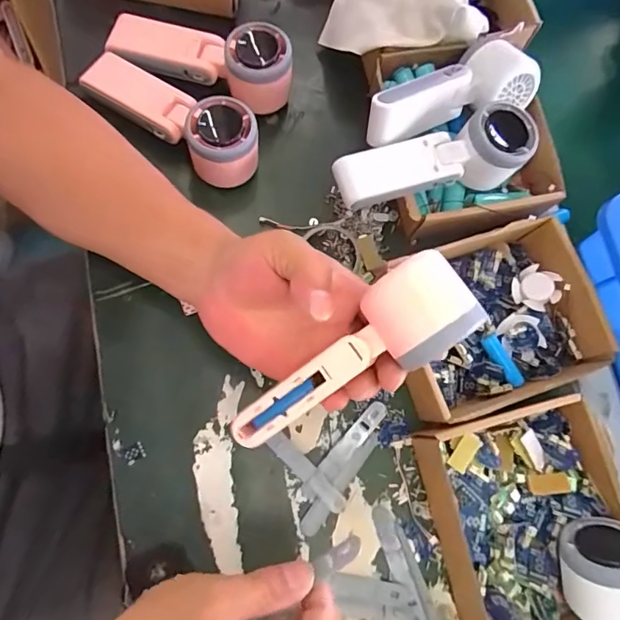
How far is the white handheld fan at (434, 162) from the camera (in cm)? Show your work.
Edges: (342, 200), (537, 130)
True span ≈ 17.5 cm
Apparent span = √((537 - 342)² + (200 - 130)²) = 207 px
Focal length ≈ 470 px
Depth = focal length · true span / apparent span = 470 · 17.5 / 207 = 39.7 cm
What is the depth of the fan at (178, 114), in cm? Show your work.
Edges: (104, 53), (257, 169)
True span ≈ 16.6 cm
Apparent span = √((257 - 104)² + (169 - 53)²) = 192 px
Depth = focal length · true span / apparent span = 470 · 16.6 / 192 = 40.6 cm
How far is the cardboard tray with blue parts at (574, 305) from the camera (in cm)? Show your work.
Edges: (406, 382), (601, 306)
True span ≈ 18.0 cm
Apparent span = √((601 - 406)² + (382 - 306)²) = 209 px
Depth = focal length · true span / apparent span = 470 · 18.0 / 209 = 40.5 cm
